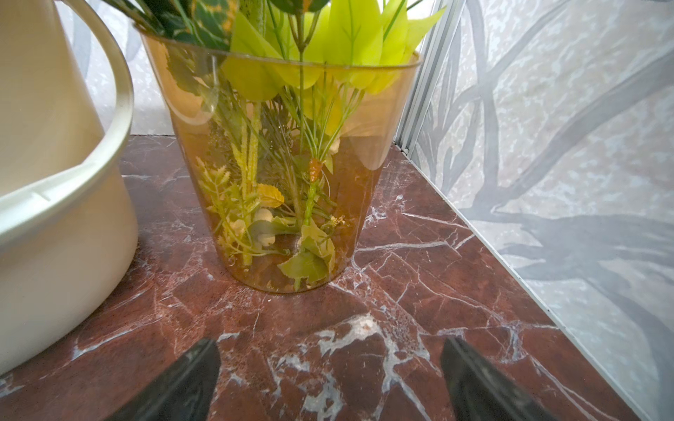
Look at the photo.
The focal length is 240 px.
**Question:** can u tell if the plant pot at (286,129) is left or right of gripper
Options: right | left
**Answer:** left

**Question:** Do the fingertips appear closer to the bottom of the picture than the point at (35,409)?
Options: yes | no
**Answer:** no

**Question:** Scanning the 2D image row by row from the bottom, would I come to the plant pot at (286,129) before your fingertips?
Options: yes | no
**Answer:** no

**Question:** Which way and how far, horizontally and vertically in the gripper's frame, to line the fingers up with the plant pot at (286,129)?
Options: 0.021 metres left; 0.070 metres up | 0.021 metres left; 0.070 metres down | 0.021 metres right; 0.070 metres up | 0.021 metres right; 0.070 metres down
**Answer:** 0.021 metres left; 0.070 metres up

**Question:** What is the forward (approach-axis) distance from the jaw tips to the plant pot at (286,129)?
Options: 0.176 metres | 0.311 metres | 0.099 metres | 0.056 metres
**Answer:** 0.056 metres

